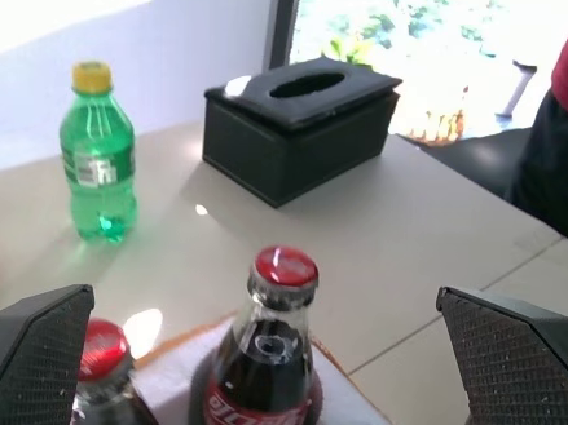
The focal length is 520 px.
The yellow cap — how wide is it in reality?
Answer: I'd estimate 1.3 inches.
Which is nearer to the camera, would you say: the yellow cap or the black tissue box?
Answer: The yellow cap is the nearer one.
